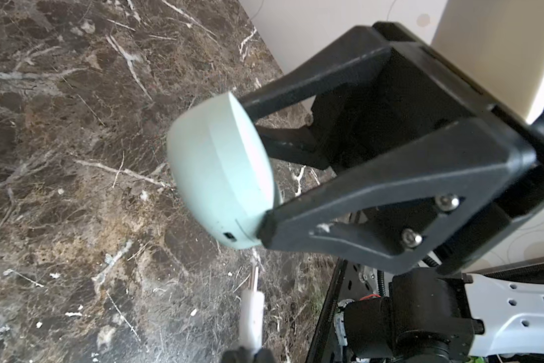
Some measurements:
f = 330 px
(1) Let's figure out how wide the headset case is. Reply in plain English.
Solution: It measures about 0.030 metres.
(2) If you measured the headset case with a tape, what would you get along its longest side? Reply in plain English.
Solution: It measures roughly 0.048 metres.
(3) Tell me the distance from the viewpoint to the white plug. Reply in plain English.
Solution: I'd estimate 0.098 metres.
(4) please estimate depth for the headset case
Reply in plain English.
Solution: Close to 0.099 metres.
